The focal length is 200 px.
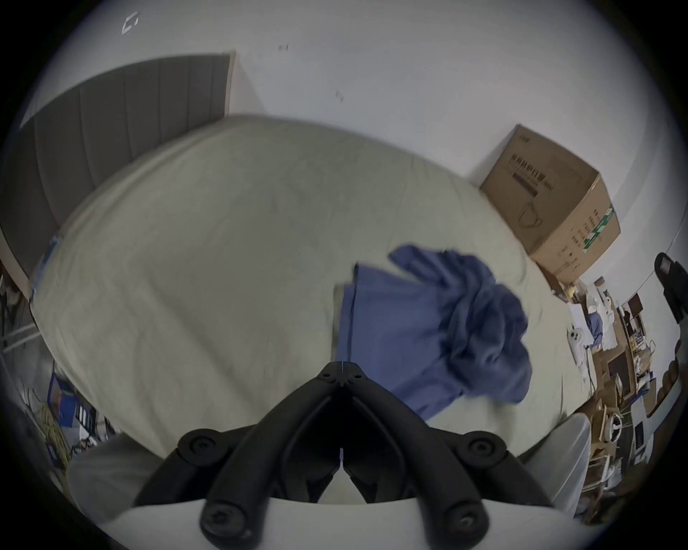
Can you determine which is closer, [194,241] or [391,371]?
[391,371]

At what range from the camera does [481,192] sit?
89.2 centimetres

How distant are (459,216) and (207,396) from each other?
67.6 cm

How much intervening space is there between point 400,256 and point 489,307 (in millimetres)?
160

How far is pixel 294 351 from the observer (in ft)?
0.630

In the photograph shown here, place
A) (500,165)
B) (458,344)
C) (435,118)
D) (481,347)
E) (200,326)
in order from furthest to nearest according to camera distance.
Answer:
(500,165) > (435,118) > (458,344) > (481,347) > (200,326)

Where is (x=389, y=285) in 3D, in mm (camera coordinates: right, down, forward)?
(62, 13, 279)

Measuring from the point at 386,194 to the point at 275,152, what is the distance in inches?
12.71

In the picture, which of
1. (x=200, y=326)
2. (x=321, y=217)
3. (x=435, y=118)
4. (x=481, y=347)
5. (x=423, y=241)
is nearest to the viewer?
(x=200, y=326)

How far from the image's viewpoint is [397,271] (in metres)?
0.305

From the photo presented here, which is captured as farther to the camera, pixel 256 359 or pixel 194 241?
pixel 194 241

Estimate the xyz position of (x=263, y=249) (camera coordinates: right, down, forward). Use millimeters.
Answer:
(-109, -35, 260)

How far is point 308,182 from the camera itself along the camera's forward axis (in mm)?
399

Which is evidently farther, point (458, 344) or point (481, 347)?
point (458, 344)

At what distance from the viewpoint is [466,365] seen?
0.654 feet

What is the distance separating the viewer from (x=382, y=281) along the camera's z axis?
0.280 metres

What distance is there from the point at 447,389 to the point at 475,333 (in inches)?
3.21

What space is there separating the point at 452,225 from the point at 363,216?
264 mm

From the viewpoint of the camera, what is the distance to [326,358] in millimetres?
197

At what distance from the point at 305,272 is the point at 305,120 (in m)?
0.976

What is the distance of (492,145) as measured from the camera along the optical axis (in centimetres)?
77.7

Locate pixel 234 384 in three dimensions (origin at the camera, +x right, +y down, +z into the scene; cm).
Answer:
(-10.3, 10.1, 15.4)

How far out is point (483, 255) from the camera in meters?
0.433
